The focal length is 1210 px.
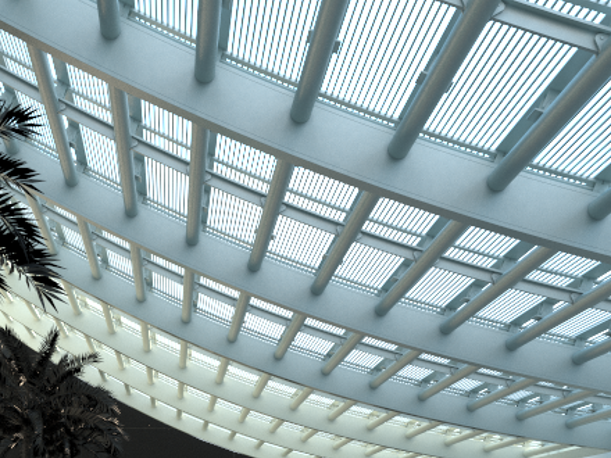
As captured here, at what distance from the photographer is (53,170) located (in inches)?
692

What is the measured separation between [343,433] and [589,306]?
50.4ft

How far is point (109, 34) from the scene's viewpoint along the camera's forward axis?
456 inches

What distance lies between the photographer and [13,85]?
14778 mm

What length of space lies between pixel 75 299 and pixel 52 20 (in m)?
16.6

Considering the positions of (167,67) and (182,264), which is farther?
(182,264)

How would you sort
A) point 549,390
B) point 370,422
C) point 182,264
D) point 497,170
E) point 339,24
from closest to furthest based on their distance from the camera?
point 339,24 → point 497,170 → point 182,264 → point 549,390 → point 370,422

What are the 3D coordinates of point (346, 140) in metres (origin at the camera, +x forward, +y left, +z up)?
(11.69, -0.36, 0.77)

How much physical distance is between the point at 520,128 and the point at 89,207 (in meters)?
7.94

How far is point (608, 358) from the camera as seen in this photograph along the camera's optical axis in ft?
58.2

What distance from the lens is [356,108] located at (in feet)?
39.1

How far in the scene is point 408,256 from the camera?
582 inches

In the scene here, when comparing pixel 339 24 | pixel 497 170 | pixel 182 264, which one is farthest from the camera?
pixel 182 264

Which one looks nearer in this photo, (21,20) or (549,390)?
(21,20)

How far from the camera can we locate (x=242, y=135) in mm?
11603

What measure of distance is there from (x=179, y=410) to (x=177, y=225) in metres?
18.4

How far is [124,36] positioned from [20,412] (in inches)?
782

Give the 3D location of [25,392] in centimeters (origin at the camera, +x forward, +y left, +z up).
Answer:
(4110, 962, -547)

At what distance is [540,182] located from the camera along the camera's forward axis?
11779 millimetres

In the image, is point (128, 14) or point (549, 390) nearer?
point (128, 14)

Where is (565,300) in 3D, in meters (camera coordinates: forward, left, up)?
(14.84, -3.05, -0.87)

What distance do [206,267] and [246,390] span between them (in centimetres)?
1224

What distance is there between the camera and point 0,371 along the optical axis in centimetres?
2856
